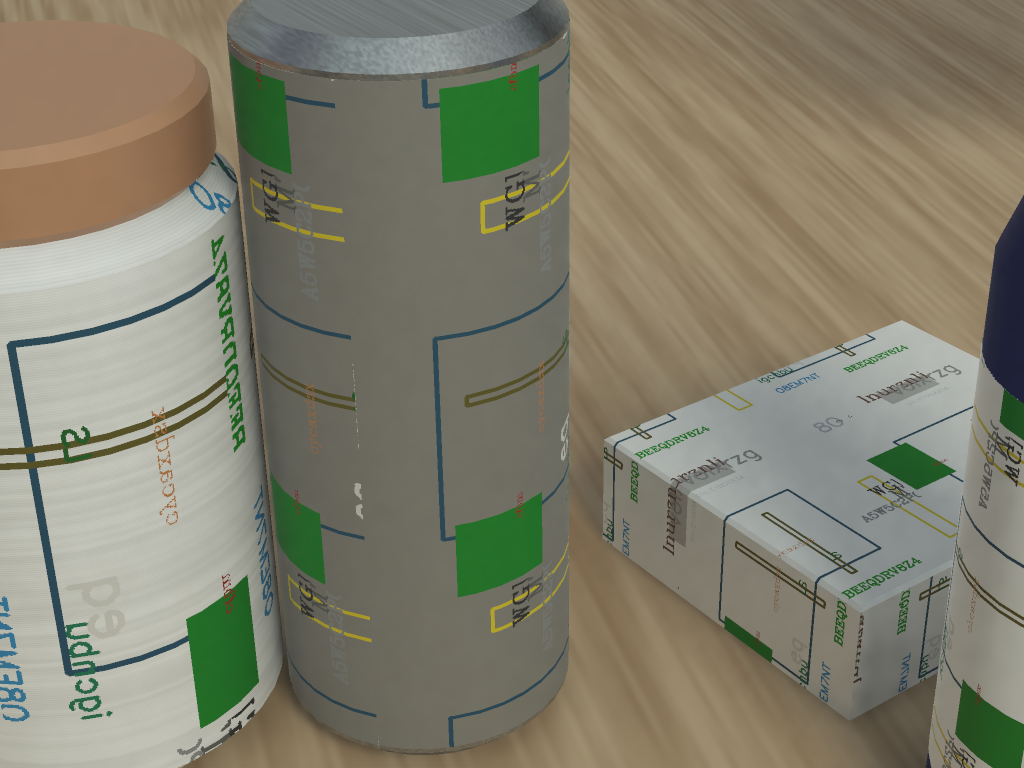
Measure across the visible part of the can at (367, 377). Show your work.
Physical span ≈ 5.1 cm
Opposite edges: (260, 377), (568, 377)
Span in pixels = 568 - 260 = 308 px
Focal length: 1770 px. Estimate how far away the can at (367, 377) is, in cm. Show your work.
Distance = focal length · physical span / span in pixels = 1770 · 5.1 / 308 = 29.3 cm
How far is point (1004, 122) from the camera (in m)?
0.58
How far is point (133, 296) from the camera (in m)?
0.27
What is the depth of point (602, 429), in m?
0.42
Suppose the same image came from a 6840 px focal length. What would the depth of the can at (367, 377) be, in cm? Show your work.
Distance = focal length · physical span / span in pixels = 6840 · 5.1 / 308 = 113.3 cm
